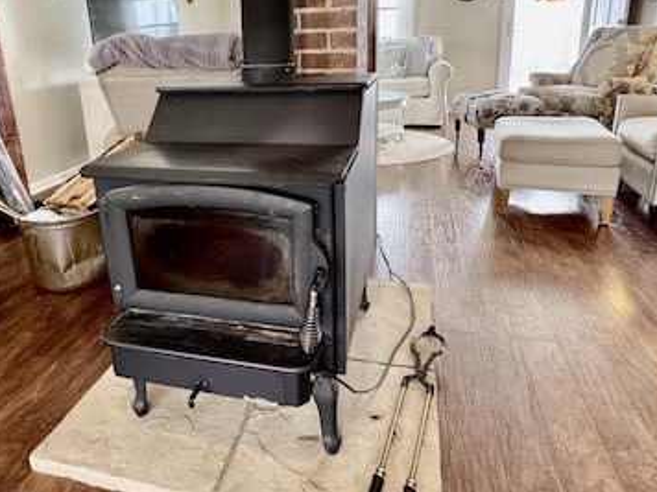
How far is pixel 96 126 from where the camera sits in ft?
10.7

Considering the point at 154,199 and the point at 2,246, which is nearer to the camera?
the point at 154,199

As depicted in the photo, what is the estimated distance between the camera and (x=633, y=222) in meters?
2.61

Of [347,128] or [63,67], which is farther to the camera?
[63,67]

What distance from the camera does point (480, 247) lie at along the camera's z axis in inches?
91.0

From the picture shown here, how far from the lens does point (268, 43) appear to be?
4.48 ft

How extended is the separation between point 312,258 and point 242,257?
0.18 m

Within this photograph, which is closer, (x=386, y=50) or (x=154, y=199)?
(x=154, y=199)

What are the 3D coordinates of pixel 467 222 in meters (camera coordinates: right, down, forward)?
(0.71, -0.15, 2.60)

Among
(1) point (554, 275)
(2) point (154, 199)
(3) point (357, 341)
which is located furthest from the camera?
(1) point (554, 275)

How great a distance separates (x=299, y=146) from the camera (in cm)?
118

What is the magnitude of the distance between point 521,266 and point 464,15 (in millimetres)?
4438

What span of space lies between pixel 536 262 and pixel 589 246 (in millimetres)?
341

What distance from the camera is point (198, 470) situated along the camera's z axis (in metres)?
1.20

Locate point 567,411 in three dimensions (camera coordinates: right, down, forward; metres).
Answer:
(0.61, 0.41, 1.41)

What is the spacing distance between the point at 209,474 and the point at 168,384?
221mm

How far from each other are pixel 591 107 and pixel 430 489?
313 centimetres

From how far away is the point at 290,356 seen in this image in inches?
43.0

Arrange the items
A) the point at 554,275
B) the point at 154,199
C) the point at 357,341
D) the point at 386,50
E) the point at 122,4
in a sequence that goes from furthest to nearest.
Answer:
the point at 386,50 > the point at 122,4 > the point at 554,275 > the point at 357,341 > the point at 154,199

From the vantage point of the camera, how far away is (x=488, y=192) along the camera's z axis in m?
3.03

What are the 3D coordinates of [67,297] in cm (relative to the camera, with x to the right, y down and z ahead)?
(-104, 19, 188)

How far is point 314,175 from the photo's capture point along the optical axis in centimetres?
98

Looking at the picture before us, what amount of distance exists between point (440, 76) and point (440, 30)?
4.57 ft
